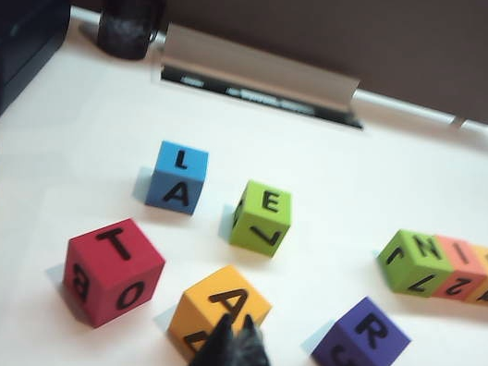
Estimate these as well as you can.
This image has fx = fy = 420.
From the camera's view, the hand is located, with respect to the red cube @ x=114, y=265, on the right.
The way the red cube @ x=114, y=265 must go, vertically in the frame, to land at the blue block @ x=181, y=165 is up.
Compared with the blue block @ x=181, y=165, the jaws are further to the right in the image.
